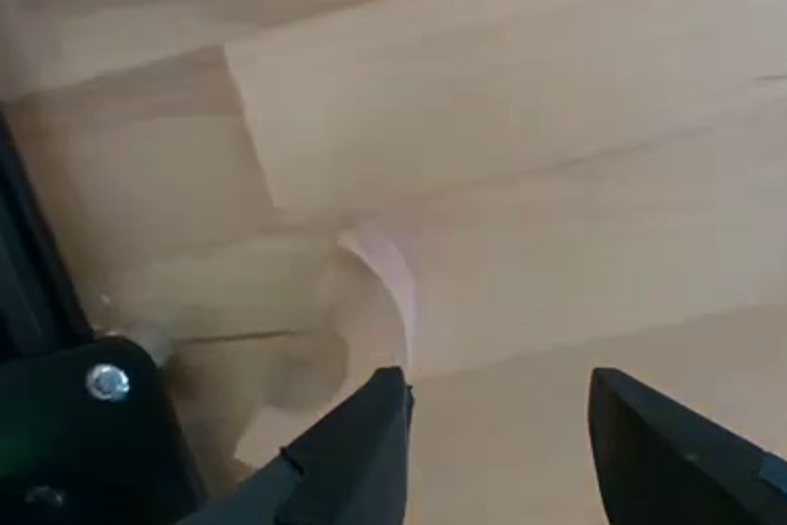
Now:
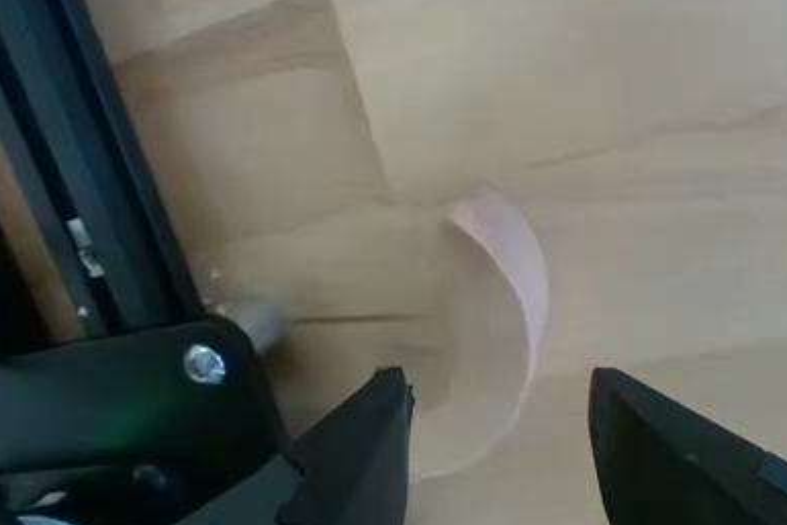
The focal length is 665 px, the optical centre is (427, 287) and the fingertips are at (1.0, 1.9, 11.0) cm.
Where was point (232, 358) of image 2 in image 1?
[135, 375]
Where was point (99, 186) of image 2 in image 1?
out of view
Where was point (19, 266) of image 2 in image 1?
out of view
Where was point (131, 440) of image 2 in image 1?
[26, 462]
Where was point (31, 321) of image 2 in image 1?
out of view
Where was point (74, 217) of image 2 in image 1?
out of view
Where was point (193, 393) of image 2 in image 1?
[93, 411]
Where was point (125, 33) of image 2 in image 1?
[15, 74]
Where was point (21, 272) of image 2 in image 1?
out of view
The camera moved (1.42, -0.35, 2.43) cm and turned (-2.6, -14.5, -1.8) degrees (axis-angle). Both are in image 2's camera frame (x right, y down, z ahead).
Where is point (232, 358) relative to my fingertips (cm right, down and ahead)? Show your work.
Same point in image 1: (135, 375)
Lens distortion: small
Without the rotation = (135, 375) rotated by (2.6, 14.5, 1.8) degrees = (318, 333)
Disparity in x = 318 - 232 = 86 px
Pixels from centre = 318 - 427 = -109 px
Depth = (focal length * move right - pixels from centre * move ahead) / disparity = (665 * 1.42 - (-109) * 2.43) / 86 = (944.3 - (-264.87)) / 86 = 1209.17 / 86 = 14.1 cm
Right of the camera = (x - centre x) * depth / focal length = (232 - 427) * 14.1 / 665 = -4.1 cm
Down from the camera = (y - centre y) * depth / focal length = (358 - 287) * 14.1 / 665 = 1.5 cm
From the fingertips = (right, down, depth) - fingertips = (-4.1, 1.5, 14.1) - (1.0, 1.9, 11.0) = (-5.1, -0.4, 3.1) cm
Would the fingertips close on that exact spot? no
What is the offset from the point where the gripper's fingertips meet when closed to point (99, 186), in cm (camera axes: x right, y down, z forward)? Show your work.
Same point in image 1: out of view, so can't triangulate
Depth by eye ≈ 14.8 cm
Right of the camera = (x - centre x) * depth / focal length = (99 - 427) * 14.8 / 665 = -7.3 cm
Down from the camera = (y - centre y) * depth / focal length = (186 - 287) * 14.8 / 665 = -2.2 cm
From the fingertips = (right, down, depth) - fingertips = (-7.3, -2.2, 14.8) - (1.0, 1.9, 11.0) = (-8.3, -4.1, 3.8) cm
Would the fingertips close on that exact spot? no
